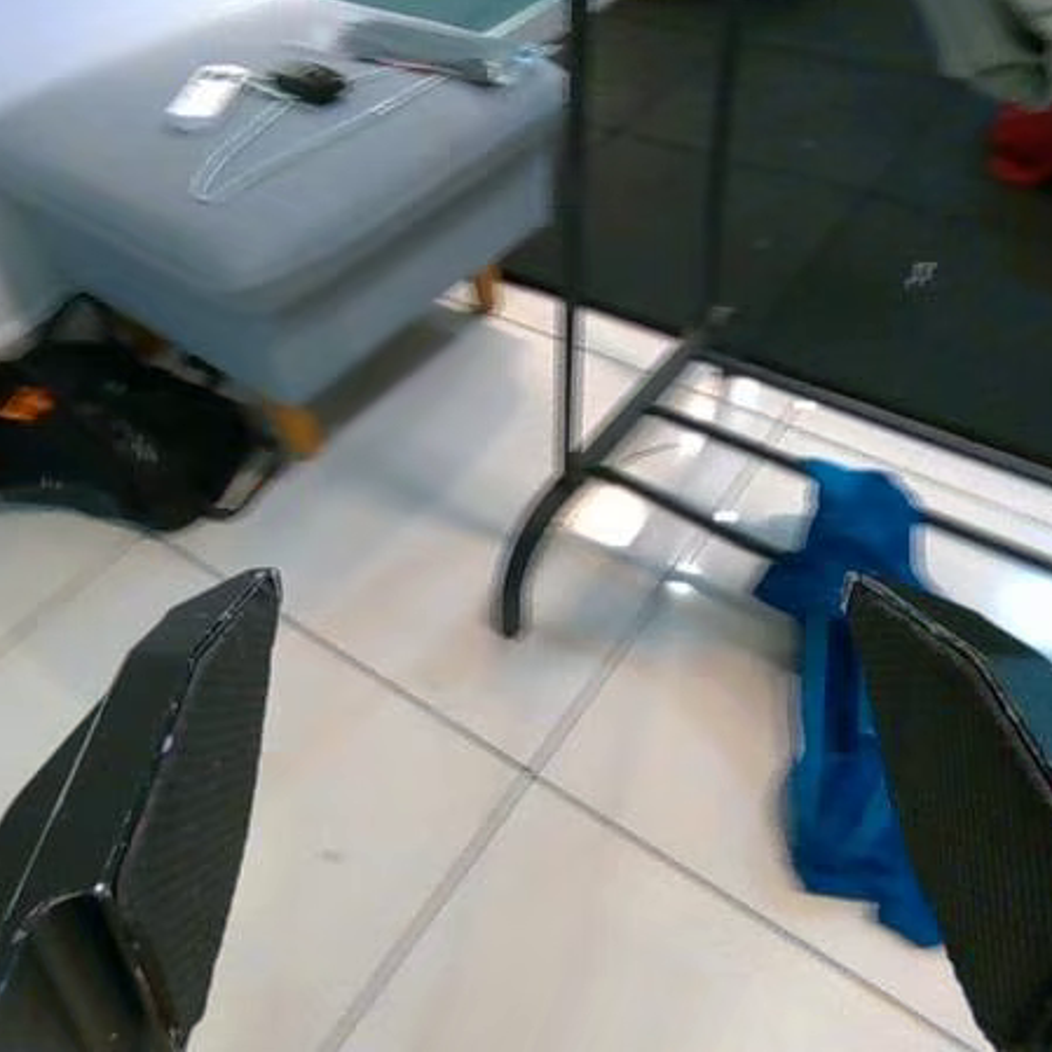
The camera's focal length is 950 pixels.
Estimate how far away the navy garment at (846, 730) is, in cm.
83.6
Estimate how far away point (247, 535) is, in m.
1.108
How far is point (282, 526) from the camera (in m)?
1.116
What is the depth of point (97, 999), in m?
0.068
